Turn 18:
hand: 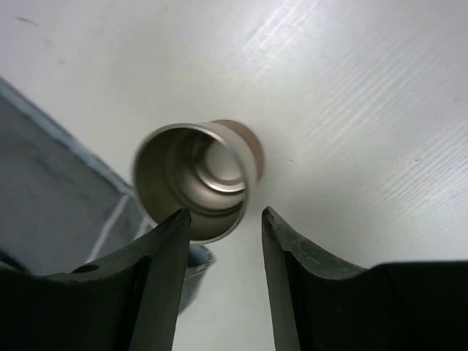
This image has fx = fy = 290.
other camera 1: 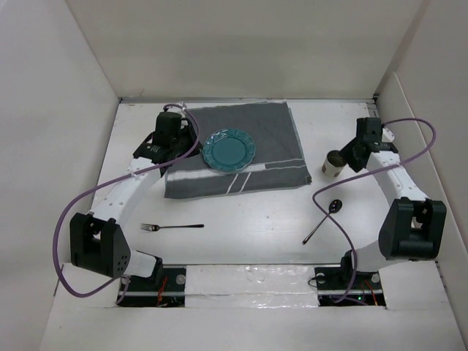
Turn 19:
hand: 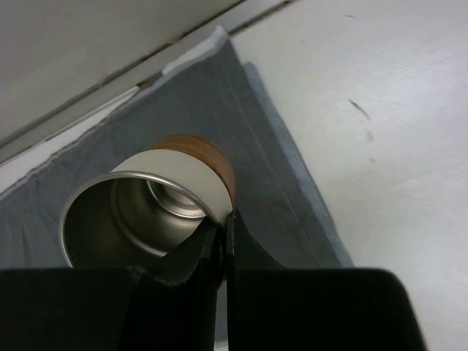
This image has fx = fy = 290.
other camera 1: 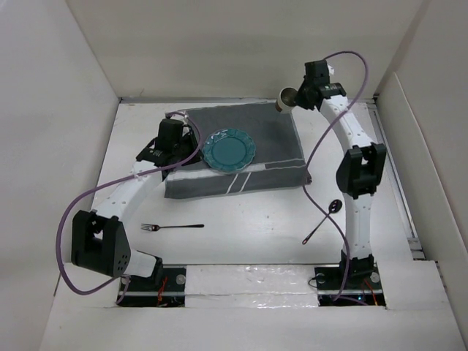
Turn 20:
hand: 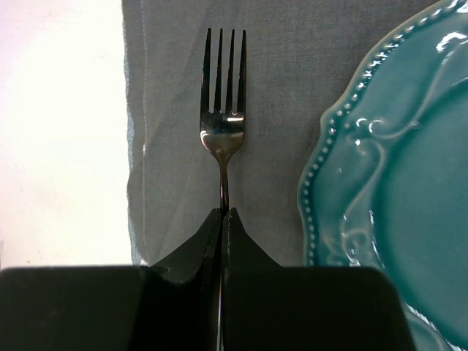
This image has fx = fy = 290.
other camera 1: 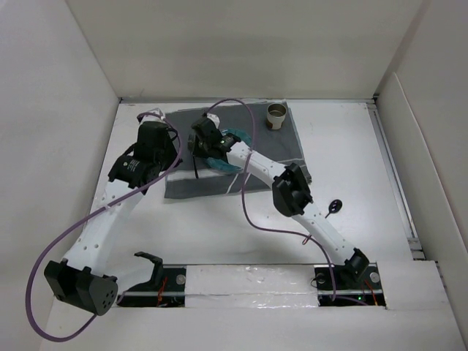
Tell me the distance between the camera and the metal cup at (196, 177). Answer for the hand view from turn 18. 25.2 cm
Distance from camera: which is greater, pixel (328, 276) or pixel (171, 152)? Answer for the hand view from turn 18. pixel (171, 152)
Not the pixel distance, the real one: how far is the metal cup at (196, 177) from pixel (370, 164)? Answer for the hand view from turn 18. 14.3 cm
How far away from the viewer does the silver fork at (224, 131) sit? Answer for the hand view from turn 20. 15.2 cm
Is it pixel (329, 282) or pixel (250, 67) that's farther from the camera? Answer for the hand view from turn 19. pixel (250, 67)
